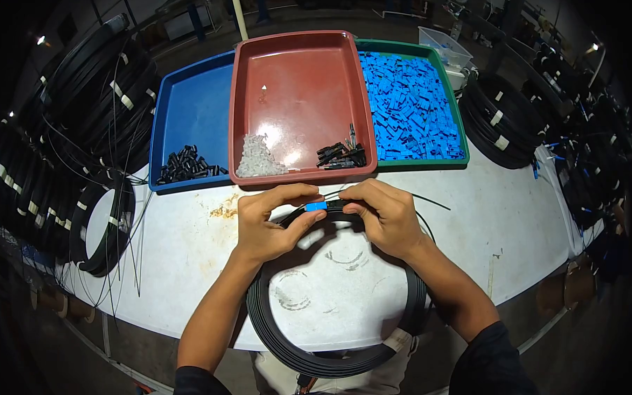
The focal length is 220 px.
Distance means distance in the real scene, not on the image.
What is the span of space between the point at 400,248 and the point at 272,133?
1.063 feet

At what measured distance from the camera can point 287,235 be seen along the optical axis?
0.25 m

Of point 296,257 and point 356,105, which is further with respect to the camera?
point 356,105

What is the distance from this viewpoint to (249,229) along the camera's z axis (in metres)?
0.24

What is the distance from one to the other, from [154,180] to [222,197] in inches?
7.55

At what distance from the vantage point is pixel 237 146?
38.7cm

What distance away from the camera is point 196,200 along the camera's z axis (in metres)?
0.40

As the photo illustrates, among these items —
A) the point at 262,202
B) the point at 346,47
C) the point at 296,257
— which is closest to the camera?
the point at 262,202

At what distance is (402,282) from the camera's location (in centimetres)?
30.7

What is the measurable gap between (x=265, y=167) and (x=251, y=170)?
1.06 inches

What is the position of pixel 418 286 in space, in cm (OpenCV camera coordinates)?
(15.2, 13.0, 27.2)

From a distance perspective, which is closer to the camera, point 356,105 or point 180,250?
point 180,250

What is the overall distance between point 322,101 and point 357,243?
0.971 feet

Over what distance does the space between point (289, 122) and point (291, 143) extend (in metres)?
0.05

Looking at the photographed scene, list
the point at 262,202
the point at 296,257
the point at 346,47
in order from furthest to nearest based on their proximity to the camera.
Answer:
the point at 346,47 > the point at 296,257 > the point at 262,202

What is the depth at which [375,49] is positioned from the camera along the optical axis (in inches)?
16.30

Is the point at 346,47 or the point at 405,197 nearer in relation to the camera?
the point at 405,197

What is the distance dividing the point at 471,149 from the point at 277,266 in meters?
0.52

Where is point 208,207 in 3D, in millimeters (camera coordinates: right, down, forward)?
(-209, 19, 384)

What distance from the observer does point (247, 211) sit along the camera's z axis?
0.23 meters

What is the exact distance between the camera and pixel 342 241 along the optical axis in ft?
1.14

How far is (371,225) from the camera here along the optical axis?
0.844ft

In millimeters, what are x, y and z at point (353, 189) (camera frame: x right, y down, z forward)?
(44, -9, 248)
